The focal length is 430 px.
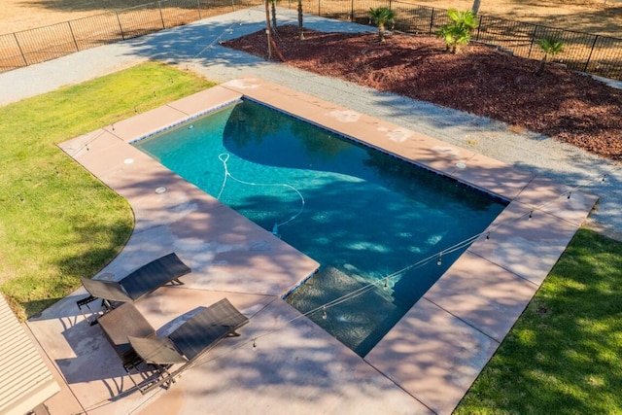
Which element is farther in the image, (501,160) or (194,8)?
(194,8)

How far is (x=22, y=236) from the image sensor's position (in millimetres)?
12375

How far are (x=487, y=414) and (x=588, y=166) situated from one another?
1024 centimetres

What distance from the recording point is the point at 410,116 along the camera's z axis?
17.7 metres

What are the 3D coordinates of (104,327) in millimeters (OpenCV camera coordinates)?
(-4442, 2571, 9164)

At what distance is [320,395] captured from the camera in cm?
828

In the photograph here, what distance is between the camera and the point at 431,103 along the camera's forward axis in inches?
730

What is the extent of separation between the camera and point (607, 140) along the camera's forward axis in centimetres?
1524

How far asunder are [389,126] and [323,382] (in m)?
11.2

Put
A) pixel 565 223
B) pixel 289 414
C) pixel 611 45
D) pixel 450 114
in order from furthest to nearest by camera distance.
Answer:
1. pixel 611 45
2. pixel 450 114
3. pixel 565 223
4. pixel 289 414

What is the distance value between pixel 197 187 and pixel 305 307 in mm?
6493

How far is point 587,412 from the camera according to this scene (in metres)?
7.84

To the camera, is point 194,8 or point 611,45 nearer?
point 611,45

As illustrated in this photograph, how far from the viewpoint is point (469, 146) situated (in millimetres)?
15648

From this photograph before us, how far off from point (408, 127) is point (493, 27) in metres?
13.7

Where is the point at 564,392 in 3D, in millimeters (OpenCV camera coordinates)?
(4861, 3545, 8180)

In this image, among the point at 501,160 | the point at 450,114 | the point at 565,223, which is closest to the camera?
the point at 565,223

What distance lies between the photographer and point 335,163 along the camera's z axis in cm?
1583

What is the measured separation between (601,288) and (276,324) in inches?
306

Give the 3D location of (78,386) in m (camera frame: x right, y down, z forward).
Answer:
(-4.71, 3.62, 8.62)

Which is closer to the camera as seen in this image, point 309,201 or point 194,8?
point 309,201

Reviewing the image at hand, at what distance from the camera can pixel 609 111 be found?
16375 mm

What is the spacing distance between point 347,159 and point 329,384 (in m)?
9.22
